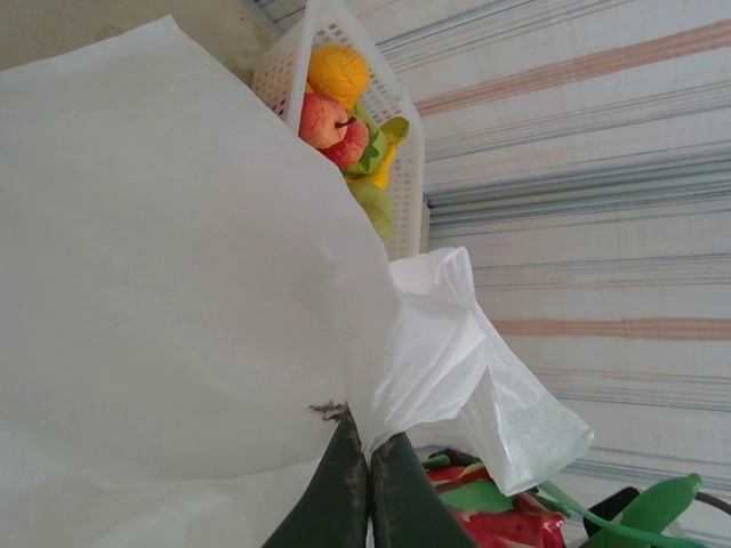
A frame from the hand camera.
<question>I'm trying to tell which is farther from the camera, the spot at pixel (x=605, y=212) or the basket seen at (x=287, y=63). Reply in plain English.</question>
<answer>I'd go with the spot at pixel (x=605, y=212).</answer>
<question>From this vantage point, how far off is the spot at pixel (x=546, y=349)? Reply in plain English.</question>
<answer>78.3 centimetres, roughly.</answer>
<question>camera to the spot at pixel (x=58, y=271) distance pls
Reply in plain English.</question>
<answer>I'd say 23.2 centimetres.</answer>
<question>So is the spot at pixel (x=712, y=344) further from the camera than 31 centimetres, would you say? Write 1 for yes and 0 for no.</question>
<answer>1</answer>
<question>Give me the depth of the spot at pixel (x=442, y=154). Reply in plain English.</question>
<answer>79.0 centimetres.</answer>
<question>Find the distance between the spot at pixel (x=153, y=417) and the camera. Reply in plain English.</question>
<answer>The depth is 23.3 centimetres.</answer>
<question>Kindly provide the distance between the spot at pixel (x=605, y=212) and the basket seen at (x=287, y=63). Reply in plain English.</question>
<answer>Around 64.9 centimetres, point to point.</answer>
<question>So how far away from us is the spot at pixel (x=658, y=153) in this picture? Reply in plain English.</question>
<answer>The spot at pixel (x=658, y=153) sits about 71.6 centimetres away.</answer>
